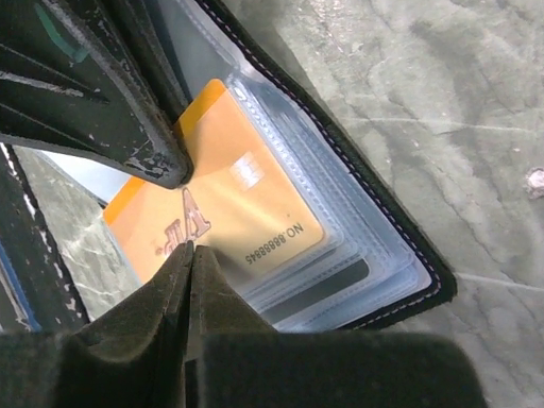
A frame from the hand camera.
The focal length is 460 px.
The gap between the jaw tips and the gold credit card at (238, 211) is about 2.1 centimetres.
